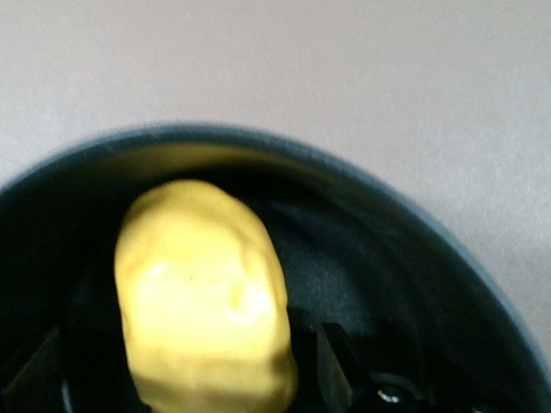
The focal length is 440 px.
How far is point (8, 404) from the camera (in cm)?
11.3
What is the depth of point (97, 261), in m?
0.18
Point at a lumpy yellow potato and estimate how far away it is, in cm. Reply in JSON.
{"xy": [200, 277], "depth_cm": 13.6}
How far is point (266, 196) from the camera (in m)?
0.17
